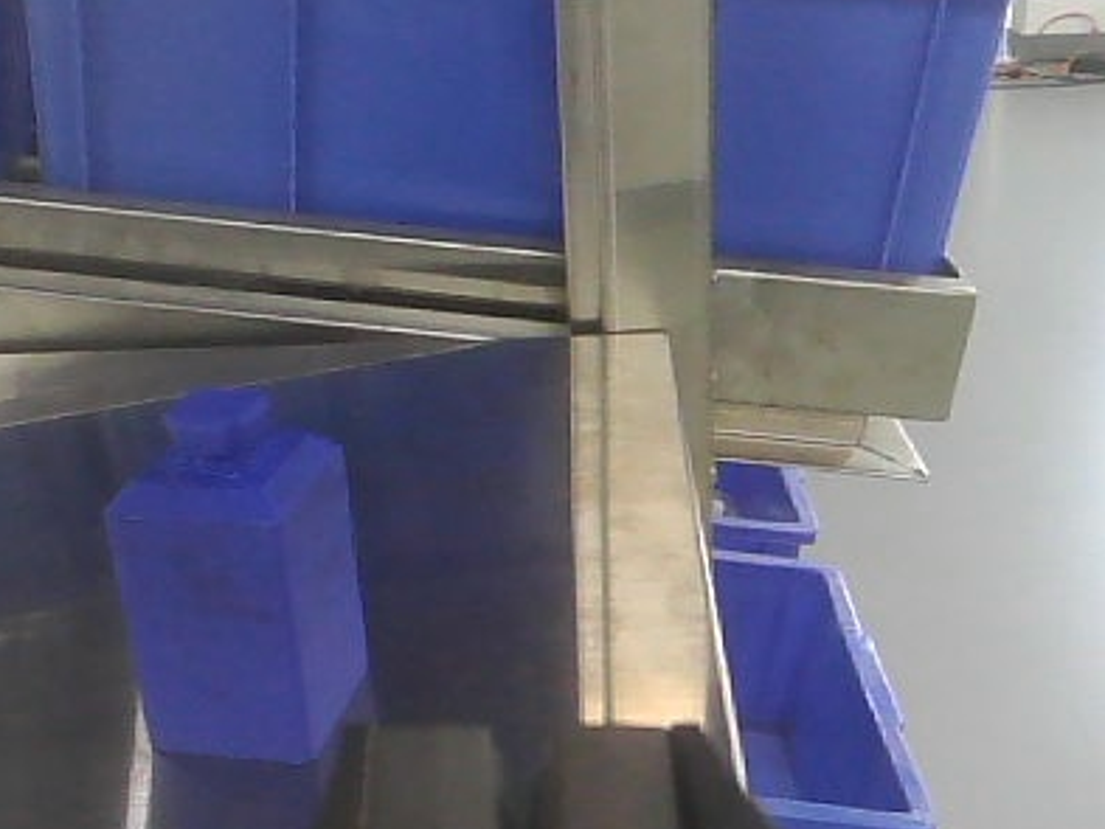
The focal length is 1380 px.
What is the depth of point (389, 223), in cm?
65.5
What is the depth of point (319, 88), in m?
0.636
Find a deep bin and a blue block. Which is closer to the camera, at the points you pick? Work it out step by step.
Deep bin: pixel (260, 40), depth: about 62.8 cm
Blue block: pixel (234, 546), depth: about 31.7 cm
Compare the depths: 31.7 < 62.8
Answer: blue block
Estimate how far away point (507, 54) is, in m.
0.622
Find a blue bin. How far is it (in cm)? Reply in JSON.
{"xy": [836, 777], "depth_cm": 110.0}
